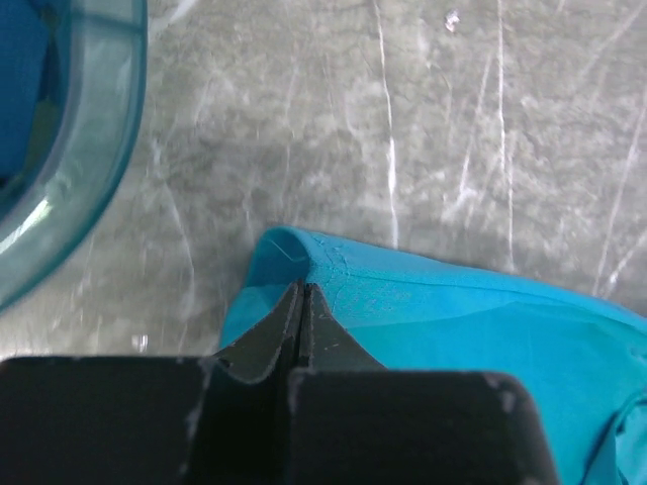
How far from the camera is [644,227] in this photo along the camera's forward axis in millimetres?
389

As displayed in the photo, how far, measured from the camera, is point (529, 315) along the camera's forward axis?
0.313 metres

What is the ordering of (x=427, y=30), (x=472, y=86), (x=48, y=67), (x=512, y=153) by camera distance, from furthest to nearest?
(x=512, y=153) → (x=472, y=86) → (x=427, y=30) → (x=48, y=67)

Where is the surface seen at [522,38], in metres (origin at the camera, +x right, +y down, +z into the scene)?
(0.140, -0.144, 0.273)

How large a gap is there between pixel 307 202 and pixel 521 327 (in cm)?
21.3

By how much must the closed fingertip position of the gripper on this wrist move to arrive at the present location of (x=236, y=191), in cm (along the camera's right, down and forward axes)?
(-3.6, -4.4, 4.6)

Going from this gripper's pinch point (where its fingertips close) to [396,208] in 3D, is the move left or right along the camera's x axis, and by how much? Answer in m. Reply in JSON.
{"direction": "right", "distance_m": 0.052}

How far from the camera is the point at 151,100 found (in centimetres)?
17.2

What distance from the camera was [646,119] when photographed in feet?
1.190

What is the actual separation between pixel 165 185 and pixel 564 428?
407 millimetres

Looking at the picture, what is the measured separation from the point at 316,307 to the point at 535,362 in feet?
0.958

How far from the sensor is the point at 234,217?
0.644 ft

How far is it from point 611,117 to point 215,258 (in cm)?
35.2

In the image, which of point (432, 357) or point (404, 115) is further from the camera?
point (432, 357)

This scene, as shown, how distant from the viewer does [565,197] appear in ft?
1.053

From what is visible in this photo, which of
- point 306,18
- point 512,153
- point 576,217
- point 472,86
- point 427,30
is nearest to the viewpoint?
point 306,18

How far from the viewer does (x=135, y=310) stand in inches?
7.12

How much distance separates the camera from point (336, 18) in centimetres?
20.7

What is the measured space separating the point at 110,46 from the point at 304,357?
0.511 feet

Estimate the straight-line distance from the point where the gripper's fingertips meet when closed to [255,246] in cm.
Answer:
6.3

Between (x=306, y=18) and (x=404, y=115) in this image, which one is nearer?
(x=306, y=18)

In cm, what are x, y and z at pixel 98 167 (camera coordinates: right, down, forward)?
(-9.4, -3.3, 16.5)

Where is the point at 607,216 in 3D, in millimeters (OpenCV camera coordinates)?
(258, -26, 354)

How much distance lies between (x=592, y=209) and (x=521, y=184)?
4.02 inches

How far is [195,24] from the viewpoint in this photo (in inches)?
6.94

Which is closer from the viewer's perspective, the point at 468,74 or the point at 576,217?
the point at 468,74

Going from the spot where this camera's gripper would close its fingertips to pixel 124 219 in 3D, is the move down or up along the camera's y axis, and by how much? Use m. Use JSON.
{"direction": "up", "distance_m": 0.029}
